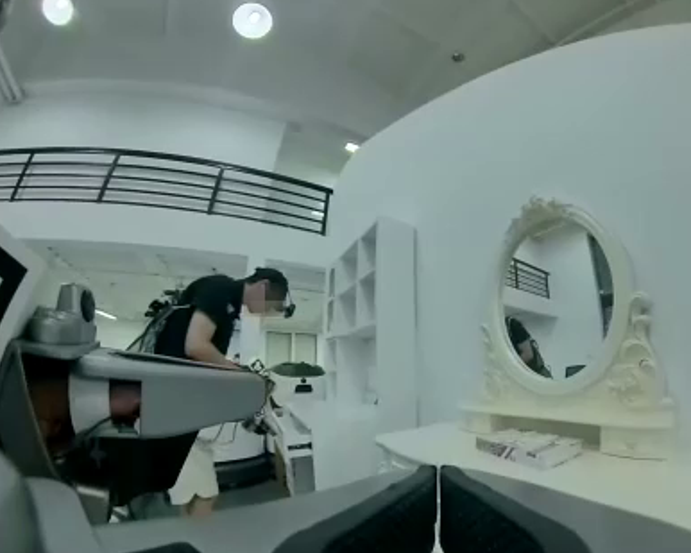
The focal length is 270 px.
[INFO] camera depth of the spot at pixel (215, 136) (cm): 434.6
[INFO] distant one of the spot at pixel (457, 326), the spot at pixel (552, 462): spot at pixel (457, 326)
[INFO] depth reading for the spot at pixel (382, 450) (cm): 81.2
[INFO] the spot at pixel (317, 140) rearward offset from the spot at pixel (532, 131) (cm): 414.2
